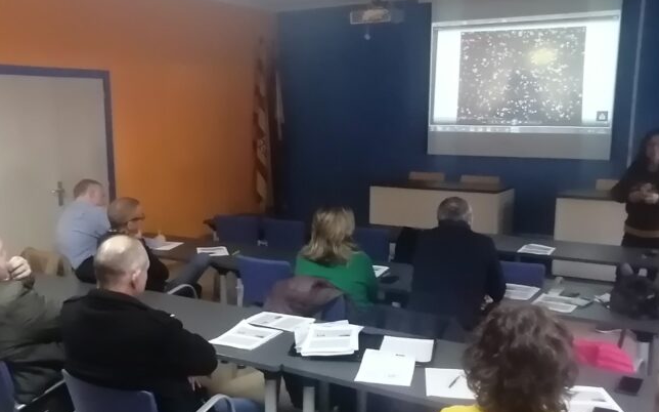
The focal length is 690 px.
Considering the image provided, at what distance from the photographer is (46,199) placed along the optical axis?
556 centimetres

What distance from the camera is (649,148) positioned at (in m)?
5.51

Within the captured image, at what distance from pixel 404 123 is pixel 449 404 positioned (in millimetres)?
5783

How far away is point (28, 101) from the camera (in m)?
5.36

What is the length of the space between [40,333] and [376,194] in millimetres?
5175

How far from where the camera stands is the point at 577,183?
716cm

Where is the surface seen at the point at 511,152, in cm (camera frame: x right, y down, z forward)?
(187, -55, 733)

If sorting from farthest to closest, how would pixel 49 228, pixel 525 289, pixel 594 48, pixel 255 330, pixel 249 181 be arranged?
pixel 249 181 > pixel 594 48 > pixel 49 228 > pixel 525 289 > pixel 255 330

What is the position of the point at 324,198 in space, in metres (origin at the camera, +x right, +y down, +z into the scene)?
(-0.06, -0.09, 8.54)

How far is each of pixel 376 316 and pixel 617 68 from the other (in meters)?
4.69

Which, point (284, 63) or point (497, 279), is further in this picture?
point (284, 63)

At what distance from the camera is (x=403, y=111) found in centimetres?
792

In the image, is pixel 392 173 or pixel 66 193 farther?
pixel 392 173

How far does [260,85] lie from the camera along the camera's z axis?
26.2ft

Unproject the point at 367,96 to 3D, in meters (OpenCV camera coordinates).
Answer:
(0.44, -1.26, 8.12)

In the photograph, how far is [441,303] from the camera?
3.65m

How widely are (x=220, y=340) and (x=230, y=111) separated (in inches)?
197

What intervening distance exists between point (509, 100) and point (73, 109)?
4.25 metres

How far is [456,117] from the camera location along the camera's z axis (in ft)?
24.8

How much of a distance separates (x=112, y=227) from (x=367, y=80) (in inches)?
174

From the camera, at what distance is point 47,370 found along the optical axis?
2.83 m

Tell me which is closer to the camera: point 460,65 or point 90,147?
point 90,147

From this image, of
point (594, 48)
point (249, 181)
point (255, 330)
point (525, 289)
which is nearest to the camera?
point (255, 330)
